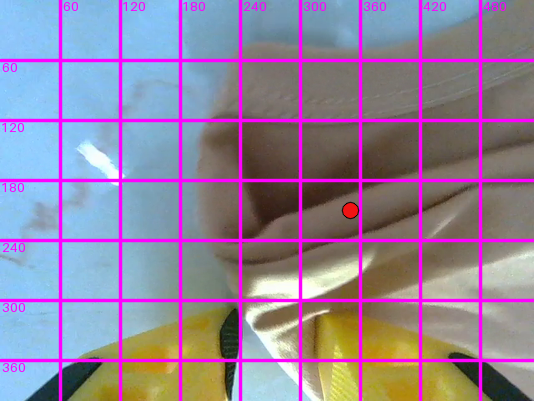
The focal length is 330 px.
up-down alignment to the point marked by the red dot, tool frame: Up 1.4 inches
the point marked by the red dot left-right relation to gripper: Right
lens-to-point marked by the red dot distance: 3.1 inches
